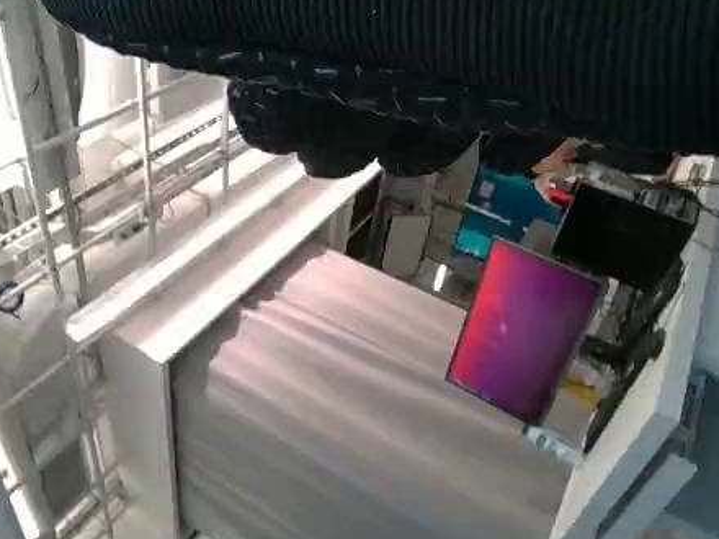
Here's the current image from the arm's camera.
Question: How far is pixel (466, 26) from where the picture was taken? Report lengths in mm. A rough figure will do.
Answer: The range from the camera to pixel (466, 26) is 66 mm.

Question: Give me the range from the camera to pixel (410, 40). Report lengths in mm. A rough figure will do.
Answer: Seen from the camera, pixel (410, 40) lies at a depth of 69 mm.

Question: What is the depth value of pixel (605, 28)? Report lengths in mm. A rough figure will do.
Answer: The z-distance from the camera to pixel (605, 28) is 61 mm.

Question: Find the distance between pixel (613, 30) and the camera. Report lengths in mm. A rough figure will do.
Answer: Pixel (613, 30) sits 61 mm from the camera.

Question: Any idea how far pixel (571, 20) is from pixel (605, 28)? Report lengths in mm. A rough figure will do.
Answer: The direct distance between pixel (571, 20) and pixel (605, 28) works out to 3 mm.

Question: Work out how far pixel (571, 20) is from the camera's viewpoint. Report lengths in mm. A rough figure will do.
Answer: The z-distance from the camera to pixel (571, 20) is 62 mm.

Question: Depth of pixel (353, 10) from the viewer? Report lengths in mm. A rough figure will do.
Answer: The range from the camera to pixel (353, 10) is 70 mm.

